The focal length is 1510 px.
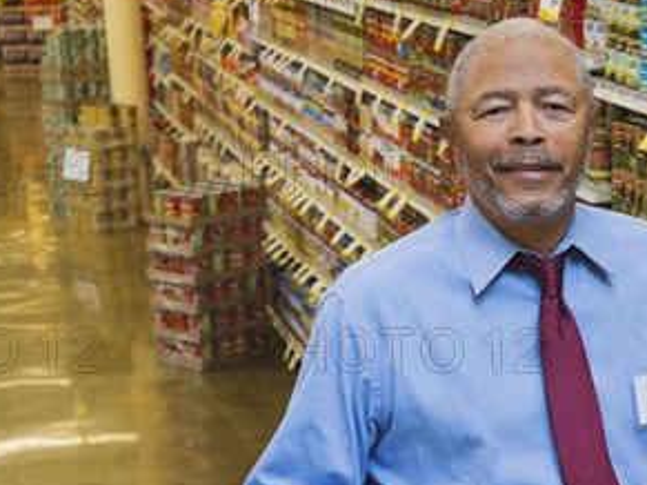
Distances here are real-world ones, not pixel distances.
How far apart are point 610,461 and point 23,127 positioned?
571 inches

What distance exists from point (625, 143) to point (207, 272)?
162 inches

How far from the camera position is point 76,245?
35.0ft

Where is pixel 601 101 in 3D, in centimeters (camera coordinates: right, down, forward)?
(77, -39, 415)

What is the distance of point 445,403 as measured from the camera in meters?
2.18

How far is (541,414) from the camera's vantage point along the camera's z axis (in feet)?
7.24

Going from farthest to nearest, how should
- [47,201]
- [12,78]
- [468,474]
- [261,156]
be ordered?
[12,78] > [47,201] > [261,156] > [468,474]

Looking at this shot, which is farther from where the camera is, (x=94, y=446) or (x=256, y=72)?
(x=256, y=72)

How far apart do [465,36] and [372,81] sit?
1309 mm

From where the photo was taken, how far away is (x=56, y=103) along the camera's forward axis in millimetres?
12945

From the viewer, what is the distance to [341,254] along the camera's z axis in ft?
23.1

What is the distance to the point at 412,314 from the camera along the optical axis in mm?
2216

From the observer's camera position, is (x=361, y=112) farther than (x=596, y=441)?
Yes

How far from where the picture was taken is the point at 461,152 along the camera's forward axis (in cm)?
234

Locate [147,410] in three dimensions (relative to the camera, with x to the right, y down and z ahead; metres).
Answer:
(-0.82, 0.79, 7.18)

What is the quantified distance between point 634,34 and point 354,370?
6.61 feet

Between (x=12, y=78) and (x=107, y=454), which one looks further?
(x=12, y=78)

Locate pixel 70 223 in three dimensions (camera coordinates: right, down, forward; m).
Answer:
(-1.87, -0.14, 11.38)

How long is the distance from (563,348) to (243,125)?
7505 mm

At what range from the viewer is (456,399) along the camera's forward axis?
2179mm

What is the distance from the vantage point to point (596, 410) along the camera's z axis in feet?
7.27

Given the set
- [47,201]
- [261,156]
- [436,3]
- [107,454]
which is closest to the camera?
[436,3]

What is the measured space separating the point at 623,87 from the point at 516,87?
5.86ft
